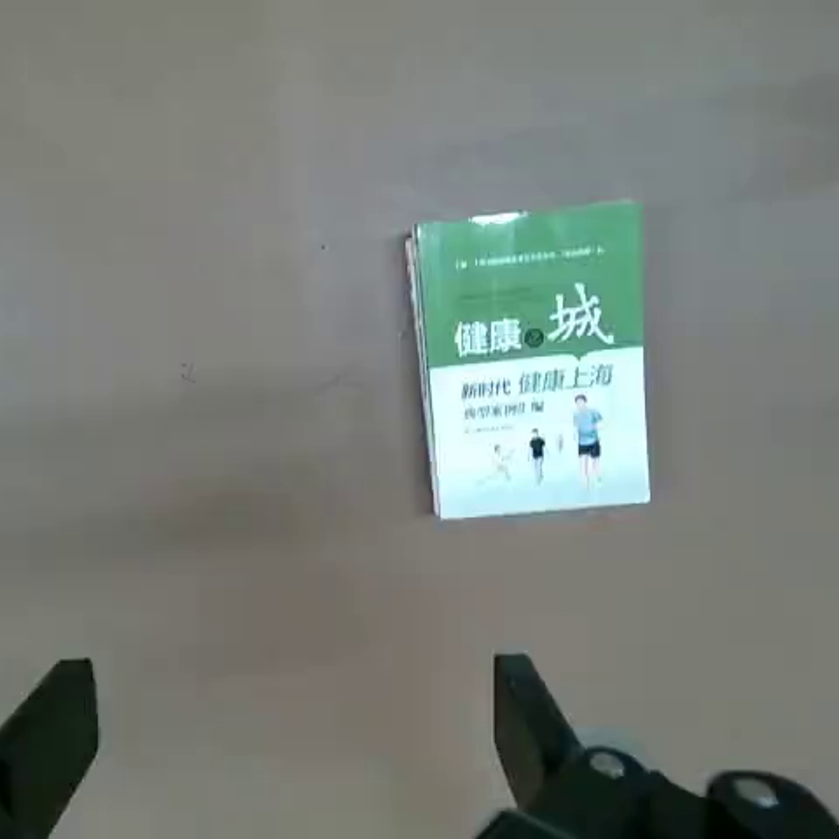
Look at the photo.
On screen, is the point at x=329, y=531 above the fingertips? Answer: yes
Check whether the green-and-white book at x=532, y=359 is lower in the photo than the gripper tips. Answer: no
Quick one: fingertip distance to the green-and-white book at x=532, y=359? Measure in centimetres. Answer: 42.8
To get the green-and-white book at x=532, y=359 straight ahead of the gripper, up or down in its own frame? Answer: up
